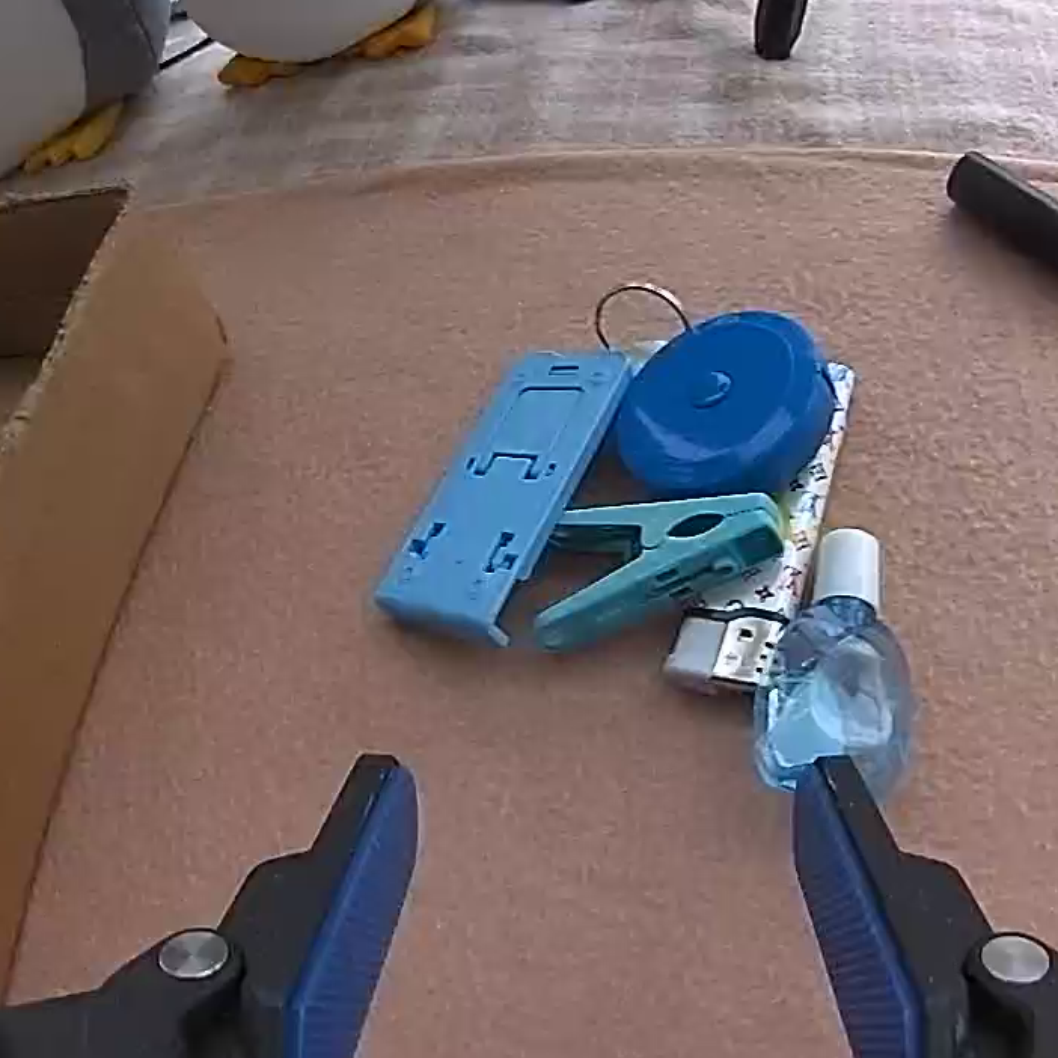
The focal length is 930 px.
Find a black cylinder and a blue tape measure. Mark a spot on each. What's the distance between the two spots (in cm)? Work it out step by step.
Black cylinder: pixel (1036, 226), depth: about 21.6 cm
Blue tape measure: pixel (719, 412), depth: about 19.5 cm
Gap in the image plane: about 10.5 cm
Depth gap = 21.6 - 19.5 = 2.1 cm
Straight-line distance = sqrt(gap in the image plane^2 + depth gap^2) = sqrt(10.5^2 + 2.1^2) = 10.7 cm
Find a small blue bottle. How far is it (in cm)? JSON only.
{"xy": [840, 683], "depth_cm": 16.9}
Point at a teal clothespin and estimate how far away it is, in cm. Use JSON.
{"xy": [659, 570], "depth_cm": 18.3}
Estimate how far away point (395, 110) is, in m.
0.319
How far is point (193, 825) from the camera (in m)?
0.196
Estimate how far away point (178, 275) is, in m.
0.235
